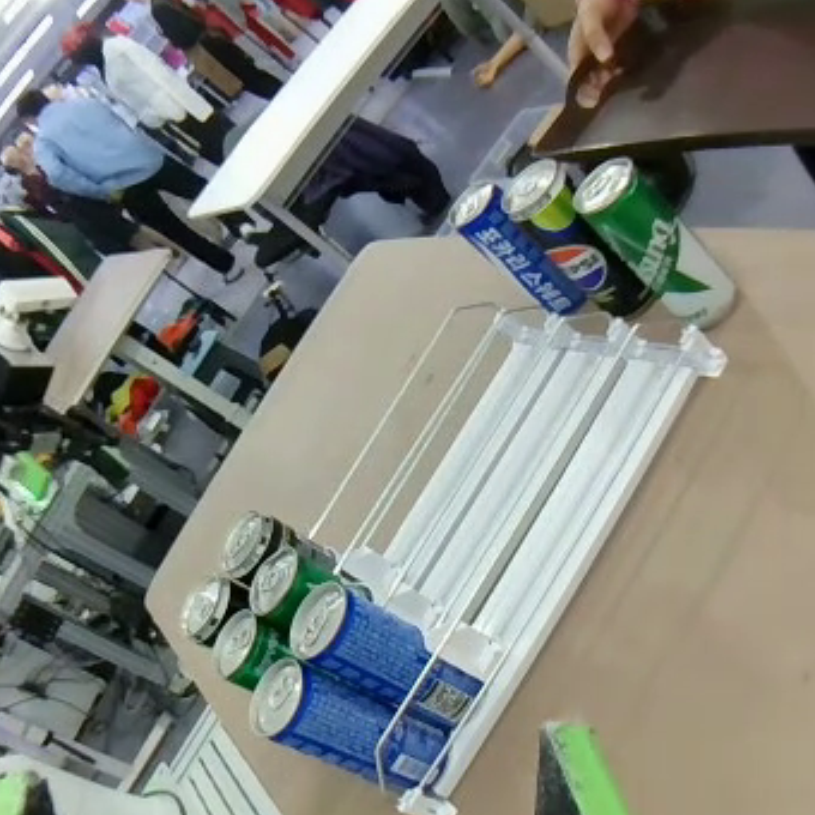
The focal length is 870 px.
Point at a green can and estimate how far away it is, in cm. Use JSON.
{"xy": [250, 648], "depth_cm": 58.2}
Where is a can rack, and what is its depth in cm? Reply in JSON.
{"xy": [542, 461], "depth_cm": 65.6}
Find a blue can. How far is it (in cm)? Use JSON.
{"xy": [480, 221], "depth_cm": 66.9}
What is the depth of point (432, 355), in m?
0.878
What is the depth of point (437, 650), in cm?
55.4
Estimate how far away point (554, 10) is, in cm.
313.1
